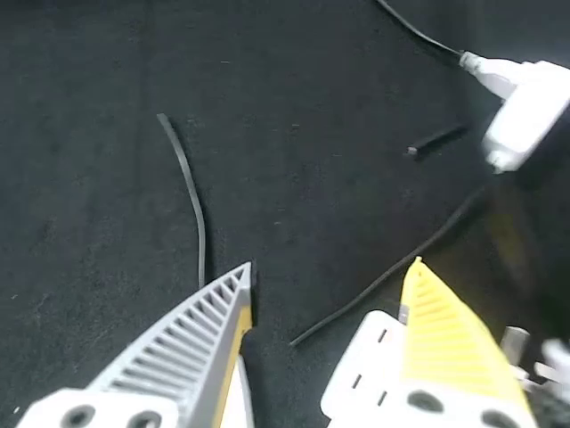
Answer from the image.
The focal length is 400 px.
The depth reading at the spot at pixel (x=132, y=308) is 20.2 cm.
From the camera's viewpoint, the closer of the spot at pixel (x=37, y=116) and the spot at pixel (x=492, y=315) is the spot at pixel (x=492, y=315).
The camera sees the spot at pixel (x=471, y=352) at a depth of 8.4 cm.
